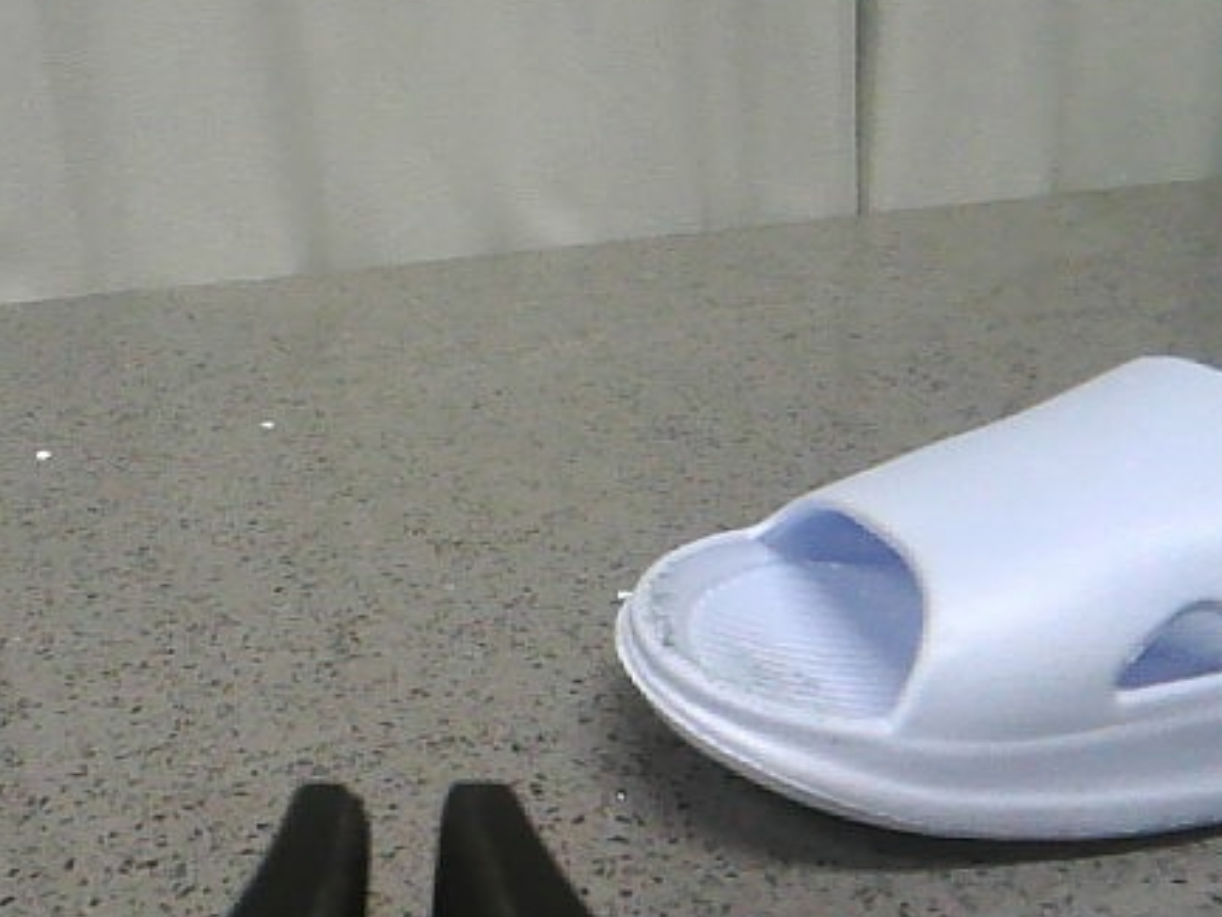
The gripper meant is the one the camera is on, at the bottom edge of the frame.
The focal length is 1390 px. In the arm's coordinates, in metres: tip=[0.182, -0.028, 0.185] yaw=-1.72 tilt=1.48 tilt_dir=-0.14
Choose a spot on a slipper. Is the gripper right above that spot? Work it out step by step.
Slipper: pixel (1028, 627)
Going straight down, the gripper lands: below the picture
Error right in the picture ≈ 0.100 m
Error up in the picture ≈ 0.105 m
Picture right, in the arm's axes = (cos(yaw), sin(yaw)) = (cos(-1.72), sin(-1.72)) = (-0.149, -0.989)
Picture up, in the arm's axes = (-sin(yaw), cos(yaw)) = (0.989, -0.149)
Move = error right × picture right + error up × picture up = 0.100 × (-0.149, -0.989) + 0.105 × (0.989, -0.149) = (0.089, -0.115) m
Target = tip + move = (0.182, -0.028) + (0.089, -0.115) = (0.271, -0.143) m
Length of the move = √(0.089² + (-0.115)²) = 0.145 m
Lined up (within 0.02 m)? 0.145 ≥ 0.02, so no
